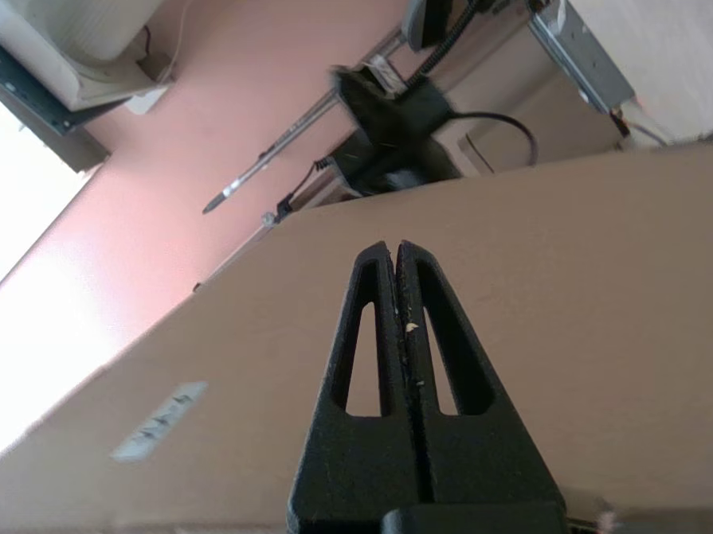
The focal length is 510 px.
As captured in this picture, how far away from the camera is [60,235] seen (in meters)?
1.68

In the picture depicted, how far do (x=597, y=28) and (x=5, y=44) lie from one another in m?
1.05

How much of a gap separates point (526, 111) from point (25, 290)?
1730 mm

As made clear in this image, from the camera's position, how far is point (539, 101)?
1.15 metres

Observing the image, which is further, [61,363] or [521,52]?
[61,363]

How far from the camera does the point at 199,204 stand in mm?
1565

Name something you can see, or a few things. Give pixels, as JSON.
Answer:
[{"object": "small white label", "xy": [158, 420]}]

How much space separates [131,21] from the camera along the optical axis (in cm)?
114.8

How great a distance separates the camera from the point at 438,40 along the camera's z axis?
4.095ft

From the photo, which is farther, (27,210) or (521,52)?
(27,210)

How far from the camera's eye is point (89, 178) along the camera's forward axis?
5.207ft

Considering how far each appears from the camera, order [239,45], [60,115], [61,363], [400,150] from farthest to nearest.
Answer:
[61,363] > [239,45] > [60,115] > [400,150]

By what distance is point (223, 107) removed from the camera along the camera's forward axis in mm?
1441

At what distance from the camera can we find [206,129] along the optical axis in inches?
57.98

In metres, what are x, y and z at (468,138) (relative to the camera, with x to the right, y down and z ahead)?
(0.262, -0.304, 1.220)

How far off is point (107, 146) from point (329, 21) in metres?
0.77

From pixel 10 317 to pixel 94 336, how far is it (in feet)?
1.08

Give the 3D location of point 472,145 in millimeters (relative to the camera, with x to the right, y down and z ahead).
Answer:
(273, -287, 1217)
